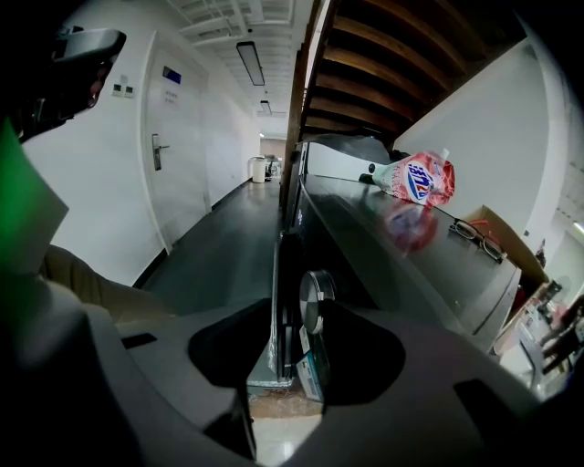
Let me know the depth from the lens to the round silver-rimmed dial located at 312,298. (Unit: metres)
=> 0.12 m
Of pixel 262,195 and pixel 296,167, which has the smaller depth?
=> pixel 296,167
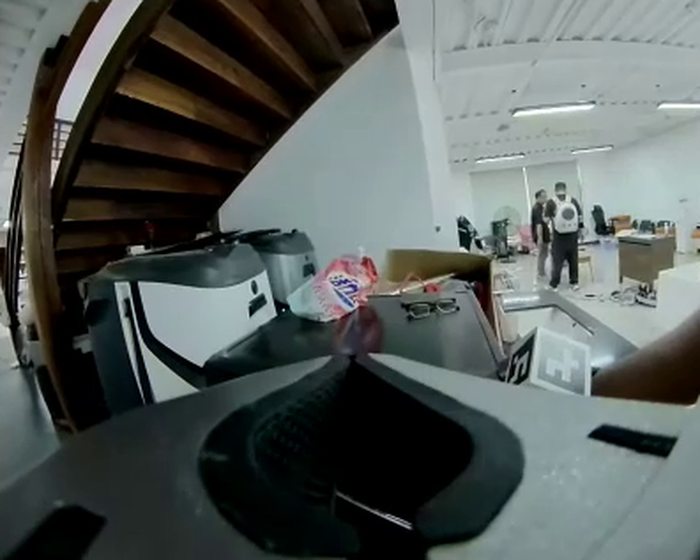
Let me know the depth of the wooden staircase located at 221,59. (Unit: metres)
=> 0.96 m
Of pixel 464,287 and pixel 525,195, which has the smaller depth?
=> pixel 464,287
